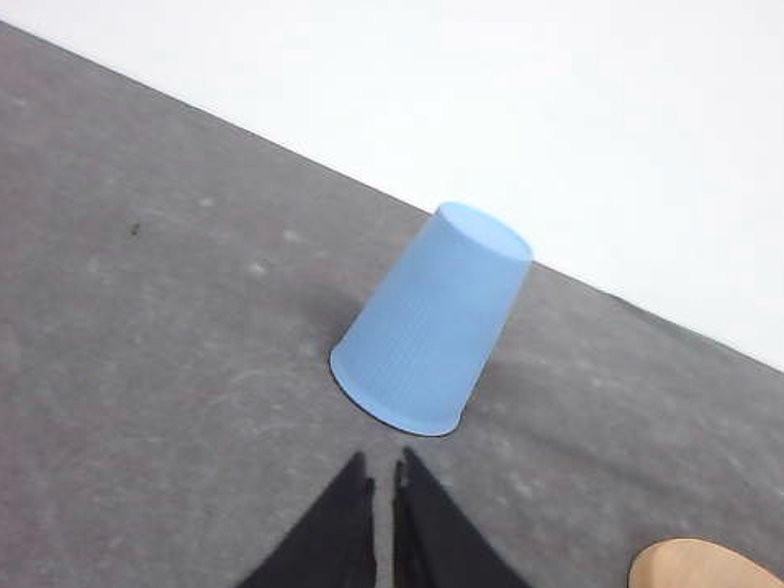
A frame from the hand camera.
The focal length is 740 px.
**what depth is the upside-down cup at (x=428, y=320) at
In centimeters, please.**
I'd say 38.2 centimeters.

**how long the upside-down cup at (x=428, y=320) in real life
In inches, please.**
I'd say 4.9 inches.

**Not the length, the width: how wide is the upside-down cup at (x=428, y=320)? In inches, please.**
2.8 inches wide.

